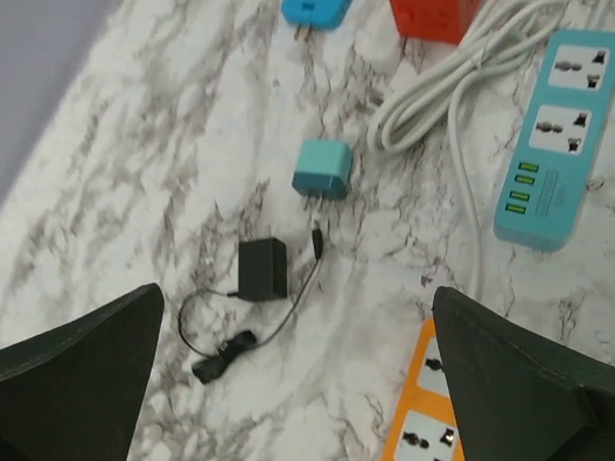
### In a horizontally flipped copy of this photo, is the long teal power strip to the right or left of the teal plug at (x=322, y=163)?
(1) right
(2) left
(2)

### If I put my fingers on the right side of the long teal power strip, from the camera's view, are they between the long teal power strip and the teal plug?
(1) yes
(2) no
(2)

